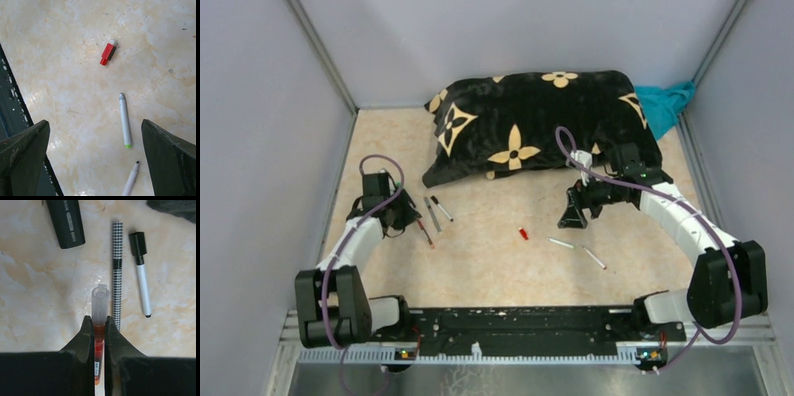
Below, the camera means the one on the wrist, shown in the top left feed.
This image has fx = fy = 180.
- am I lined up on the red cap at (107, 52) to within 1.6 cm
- No.
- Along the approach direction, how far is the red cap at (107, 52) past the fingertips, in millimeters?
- Roughly 147 mm.
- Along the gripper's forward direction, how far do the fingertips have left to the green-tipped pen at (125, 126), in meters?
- Roughly 0.060 m.
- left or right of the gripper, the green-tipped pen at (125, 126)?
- Right.
